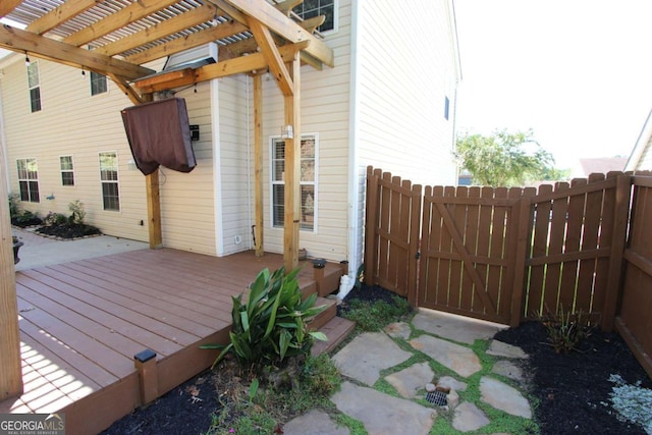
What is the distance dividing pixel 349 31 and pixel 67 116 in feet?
25.4

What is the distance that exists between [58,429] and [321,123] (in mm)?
4225

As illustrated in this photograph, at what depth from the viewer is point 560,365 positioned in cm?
295

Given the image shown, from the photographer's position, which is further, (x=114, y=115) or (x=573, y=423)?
(x=114, y=115)

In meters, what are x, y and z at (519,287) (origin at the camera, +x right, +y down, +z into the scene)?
(2.21, 0.81, 3.73)

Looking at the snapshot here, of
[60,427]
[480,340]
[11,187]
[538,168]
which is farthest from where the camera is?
[538,168]

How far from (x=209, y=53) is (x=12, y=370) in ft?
13.9

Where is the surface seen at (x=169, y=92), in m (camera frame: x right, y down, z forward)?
(-2.69, -2.16, 5.61)

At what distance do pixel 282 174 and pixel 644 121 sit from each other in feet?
42.6

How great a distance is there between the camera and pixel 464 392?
8.74ft

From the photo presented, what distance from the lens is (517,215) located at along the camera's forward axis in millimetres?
3693

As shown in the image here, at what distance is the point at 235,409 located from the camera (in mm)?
2252

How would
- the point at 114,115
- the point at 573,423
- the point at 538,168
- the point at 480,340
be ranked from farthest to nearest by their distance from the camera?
the point at 538,168 > the point at 114,115 > the point at 480,340 > the point at 573,423

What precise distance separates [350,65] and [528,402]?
424 centimetres

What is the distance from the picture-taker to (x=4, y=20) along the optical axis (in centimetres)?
410

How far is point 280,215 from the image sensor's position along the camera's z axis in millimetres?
5484

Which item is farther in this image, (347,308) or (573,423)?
(347,308)

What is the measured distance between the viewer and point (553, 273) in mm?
3652

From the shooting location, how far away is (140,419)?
2.13m

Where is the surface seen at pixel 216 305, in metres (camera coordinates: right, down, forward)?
(-1.12, 0.89, 3.32)

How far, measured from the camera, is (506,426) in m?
2.27

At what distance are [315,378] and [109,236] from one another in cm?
690

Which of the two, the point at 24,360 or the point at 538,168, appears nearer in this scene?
the point at 24,360
